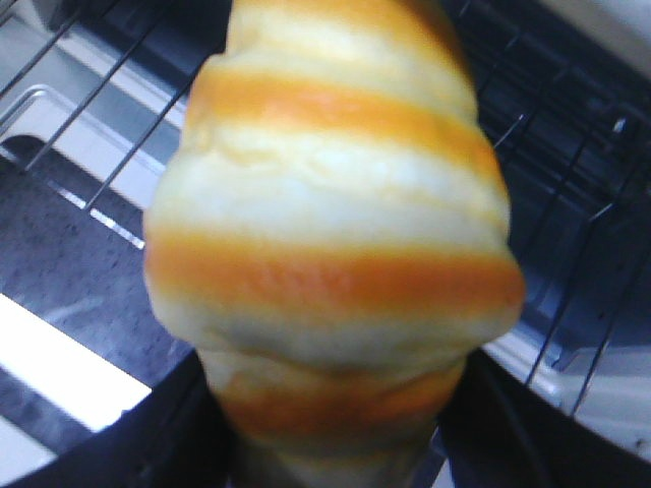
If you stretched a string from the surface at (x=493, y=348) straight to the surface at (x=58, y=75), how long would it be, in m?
0.213 m.

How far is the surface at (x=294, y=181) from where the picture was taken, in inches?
3.3 in.

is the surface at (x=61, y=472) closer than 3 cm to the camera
Nope.

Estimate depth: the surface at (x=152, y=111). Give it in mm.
210 mm.

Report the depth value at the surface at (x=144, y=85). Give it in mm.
211 mm.

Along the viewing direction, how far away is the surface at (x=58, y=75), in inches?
8.1 in.

